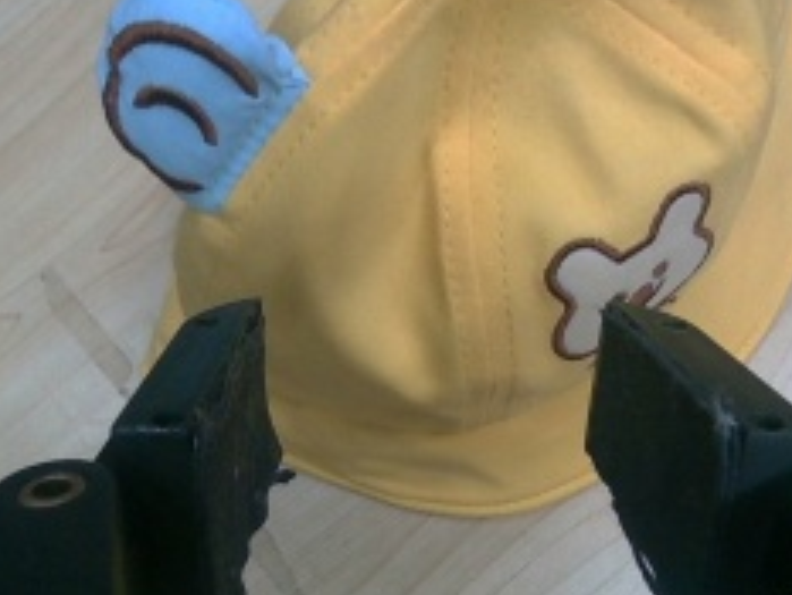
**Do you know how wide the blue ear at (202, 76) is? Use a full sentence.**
The blue ear at (202, 76) measures 3.7cm across.

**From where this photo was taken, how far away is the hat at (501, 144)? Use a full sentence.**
From the lens, the hat at (501, 144) is about 15.4cm away.

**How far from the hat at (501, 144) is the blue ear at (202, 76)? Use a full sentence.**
The distance from the blue ear at (202, 76) to the hat at (501, 144) is 6.2cm.

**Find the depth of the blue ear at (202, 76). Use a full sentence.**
The camera is separated from the blue ear at (202, 76) by 13.6cm.

